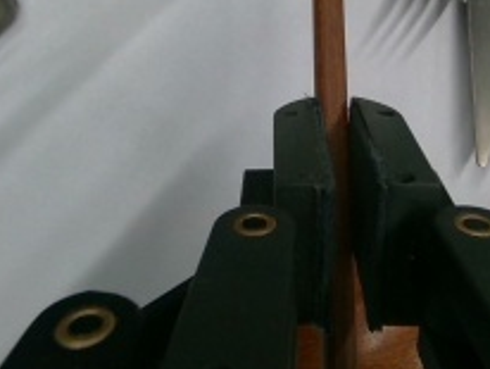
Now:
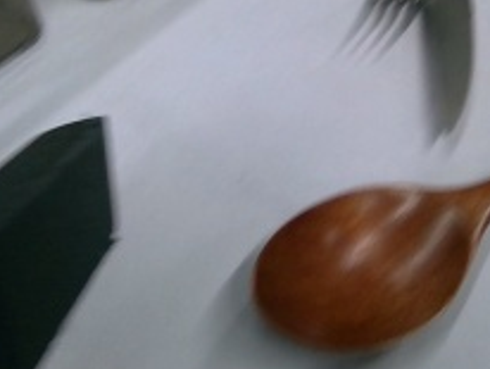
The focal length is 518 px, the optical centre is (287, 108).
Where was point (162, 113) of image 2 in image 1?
[164, 122]
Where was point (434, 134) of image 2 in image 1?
[464, 156]
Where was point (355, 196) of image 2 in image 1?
hidden
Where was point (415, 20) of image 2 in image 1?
[451, 4]
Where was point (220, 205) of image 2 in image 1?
hidden
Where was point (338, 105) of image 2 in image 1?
hidden
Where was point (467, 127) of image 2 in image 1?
out of view
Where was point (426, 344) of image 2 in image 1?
out of view
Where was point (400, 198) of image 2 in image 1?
hidden
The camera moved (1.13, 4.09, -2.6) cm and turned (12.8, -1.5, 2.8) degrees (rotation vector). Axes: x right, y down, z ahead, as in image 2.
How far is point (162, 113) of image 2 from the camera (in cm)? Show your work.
Match in image 1: (164, 122)
Lens distortion: small
Corrected for the turn = (164, 122) rotated by (-12.8, 1.5, -2.8) degrees = (178, 246)
Disparity in y = 246 − 113 = 133 px
Pixels from centre = 246 − 108 = 138 px
Depth = (focal length × move down − pixels from centre × move ahead) ÷ disparity = (518 × 4.09 − 138 × (-2.6)) ÷ 133 = (2118.62 − (-358.8)) ÷ 133 = 2477.42 ÷ 133 = 18.6 cm
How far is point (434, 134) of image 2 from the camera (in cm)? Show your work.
Match in image 1: (464, 156)
Lens distortion: small
Corrected for the turn = (464, 156) rotated by (-12.8, 1.5, -2.8) degrees = (493, 269)
Disparity in y = 269 − 134 = 135 px
Pixels from centre = 269 − 108 = 161 px
Depth = (focal length × move down − pixels from centre × move ahead) ÷ disparity = (518 × 4.09 − 161 × (-2.6)) ÷ 135 = (2118.62 − (-418.6)) ÷ 135 = 2537.22 ÷ 135 = 18.8 cm
